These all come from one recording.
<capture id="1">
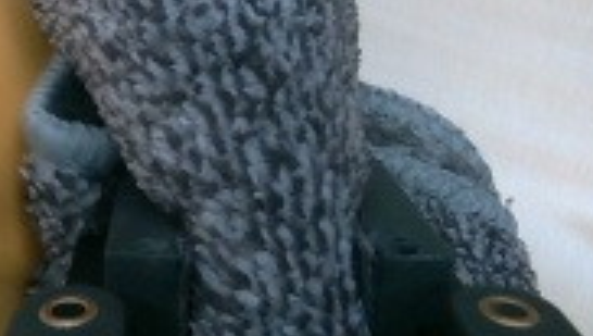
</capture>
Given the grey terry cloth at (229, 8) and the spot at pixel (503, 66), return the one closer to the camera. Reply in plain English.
It looks like the grey terry cloth at (229, 8) is nearer.
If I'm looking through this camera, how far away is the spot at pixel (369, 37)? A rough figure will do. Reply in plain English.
The spot at pixel (369, 37) sits about 19 cm away.
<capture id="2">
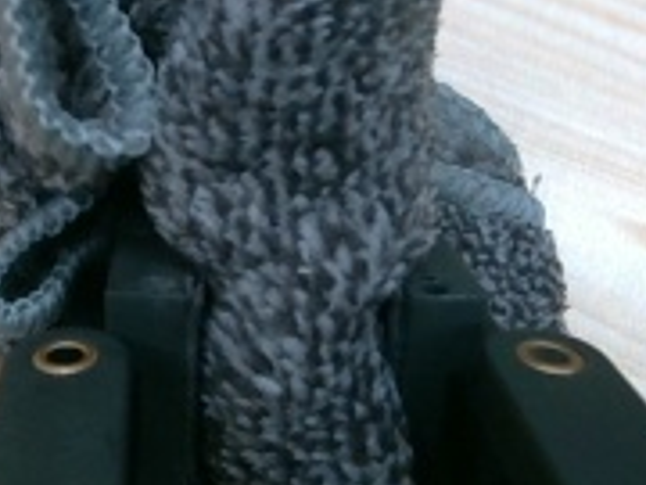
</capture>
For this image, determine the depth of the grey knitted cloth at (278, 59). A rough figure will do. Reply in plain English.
About 7 cm.
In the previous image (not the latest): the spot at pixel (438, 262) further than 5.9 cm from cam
Yes.
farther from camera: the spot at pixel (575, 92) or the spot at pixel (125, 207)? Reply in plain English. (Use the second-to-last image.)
The more distant is the spot at pixel (575, 92).
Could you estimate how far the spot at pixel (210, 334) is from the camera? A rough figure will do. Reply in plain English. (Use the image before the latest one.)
The depth is 8 cm.
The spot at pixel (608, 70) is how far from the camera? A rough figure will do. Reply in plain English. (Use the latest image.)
Its depth is about 19 cm.
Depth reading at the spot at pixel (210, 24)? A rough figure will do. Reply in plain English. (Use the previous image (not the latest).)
It's about 8 cm away.
